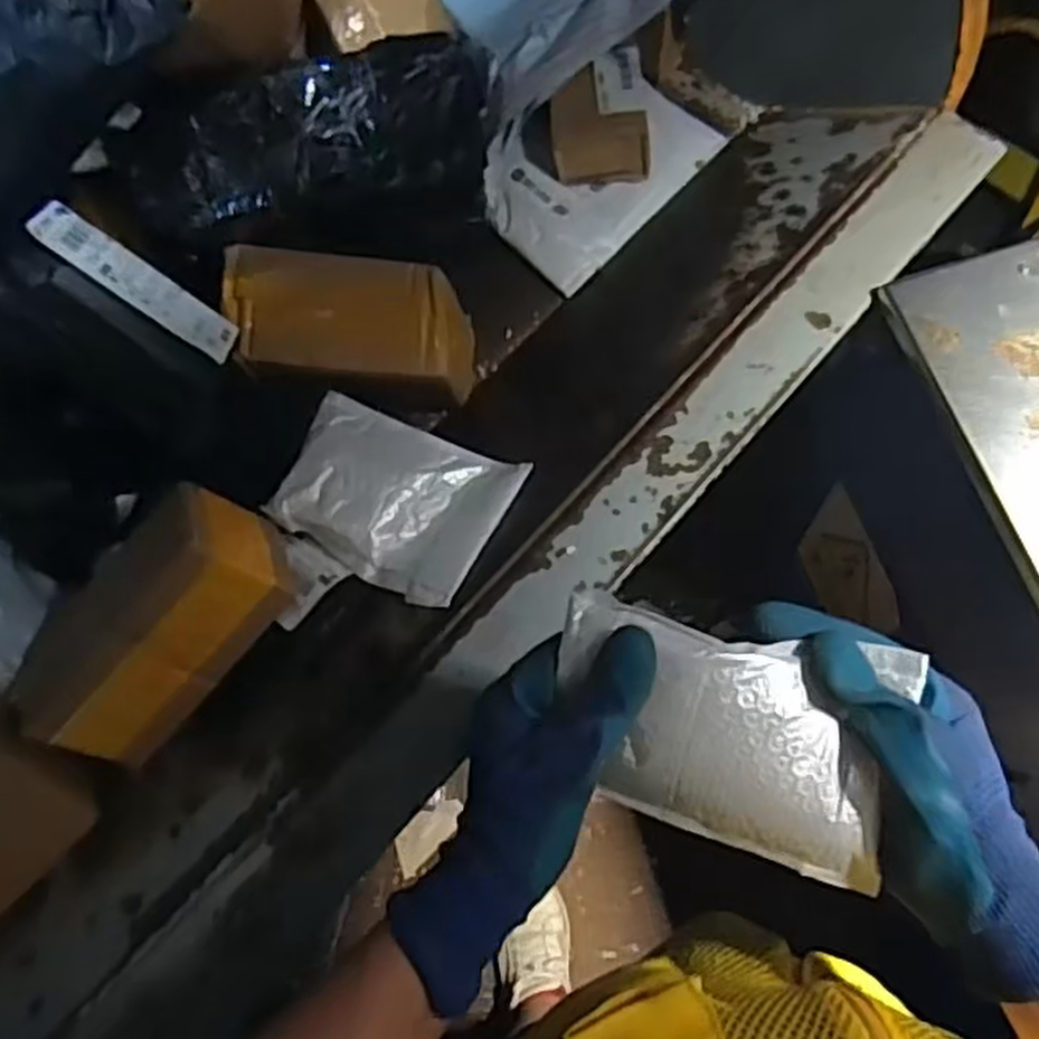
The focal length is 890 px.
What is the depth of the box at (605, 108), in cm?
79.2
